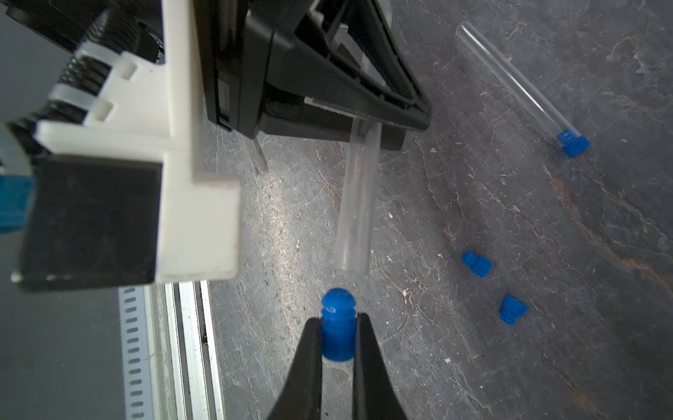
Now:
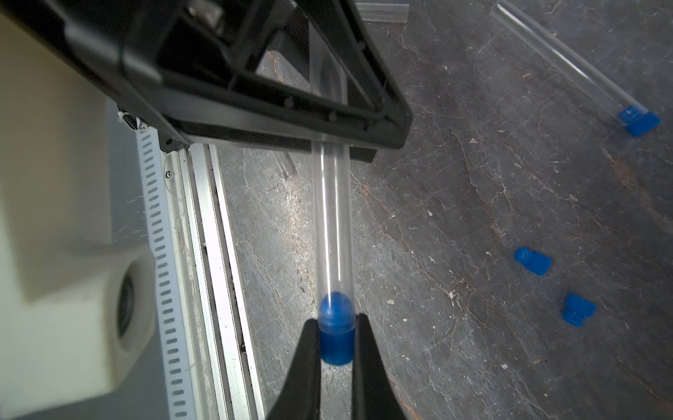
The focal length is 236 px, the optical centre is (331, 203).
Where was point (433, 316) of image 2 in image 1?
[387, 313]
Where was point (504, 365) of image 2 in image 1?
[447, 359]
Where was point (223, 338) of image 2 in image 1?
[185, 329]
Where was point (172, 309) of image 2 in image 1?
[135, 298]
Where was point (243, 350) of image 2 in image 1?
[205, 340]
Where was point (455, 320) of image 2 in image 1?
[407, 316]
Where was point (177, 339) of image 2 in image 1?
[137, 329]
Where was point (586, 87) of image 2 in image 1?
[533, 109]
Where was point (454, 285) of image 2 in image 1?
[408, 283]
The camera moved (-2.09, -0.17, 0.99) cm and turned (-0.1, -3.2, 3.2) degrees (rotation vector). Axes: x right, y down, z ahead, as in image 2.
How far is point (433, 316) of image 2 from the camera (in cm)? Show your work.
Match in image 1: (387, 313)
Lens distortion: small, but non-square pixels can throw off triangulation
Depth: about 21.8 cm
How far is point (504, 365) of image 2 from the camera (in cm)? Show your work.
Match in image 1: (447, 359)
Lens distortion: small, but non-square pixels can throw off triangulation
Depth: about 20.0 cm
